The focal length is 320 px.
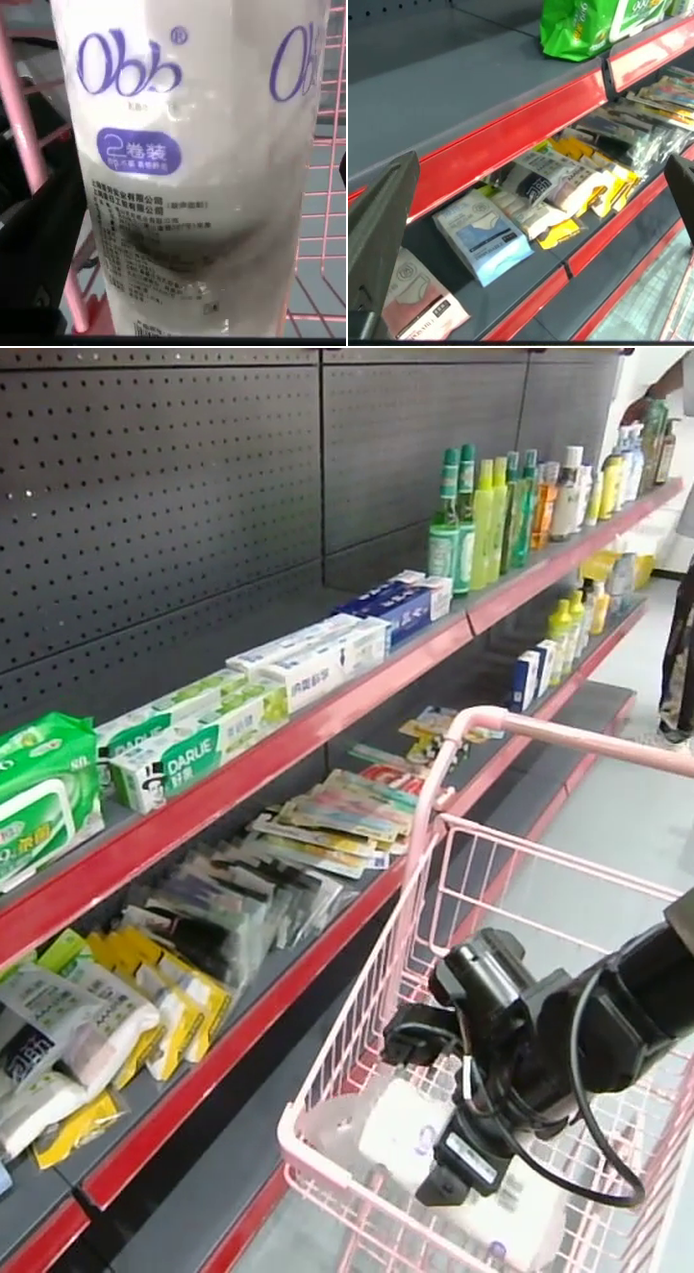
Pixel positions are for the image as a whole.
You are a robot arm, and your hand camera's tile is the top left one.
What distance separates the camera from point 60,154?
703 millimetres

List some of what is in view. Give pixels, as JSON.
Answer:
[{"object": "white roll pack", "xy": [194, 144]}]

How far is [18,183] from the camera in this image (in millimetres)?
709

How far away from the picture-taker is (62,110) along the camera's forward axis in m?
0.652

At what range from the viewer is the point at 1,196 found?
2.250ft
